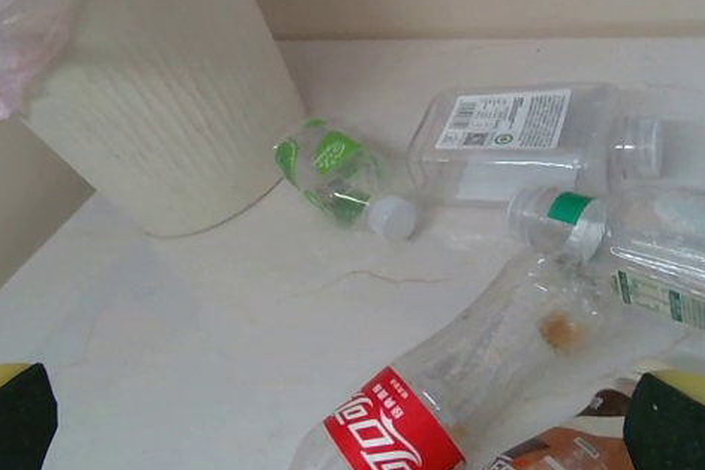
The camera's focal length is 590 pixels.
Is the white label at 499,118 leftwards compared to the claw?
no
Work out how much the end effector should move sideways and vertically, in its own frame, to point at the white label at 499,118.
In the gripper's frame, pointing the fingers straight at the white label at 499,118 calls for a shift of 0.115 metres right and 0.074 metres down.
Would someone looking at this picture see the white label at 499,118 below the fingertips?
No.
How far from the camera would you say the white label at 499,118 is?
The camera is 0.419 metres from the white label at 499,118.
